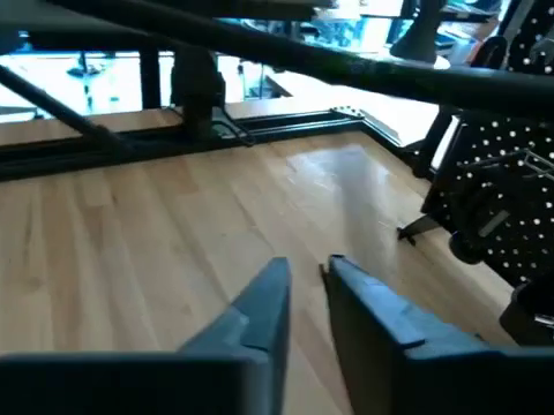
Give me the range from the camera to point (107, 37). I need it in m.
0.827 meters
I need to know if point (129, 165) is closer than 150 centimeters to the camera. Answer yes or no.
Yes
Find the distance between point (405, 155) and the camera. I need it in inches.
29.3 inches
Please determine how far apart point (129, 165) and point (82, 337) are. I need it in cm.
31.8 centimeters
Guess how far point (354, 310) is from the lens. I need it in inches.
3.0 inches
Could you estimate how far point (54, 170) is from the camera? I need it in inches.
22.2 inches
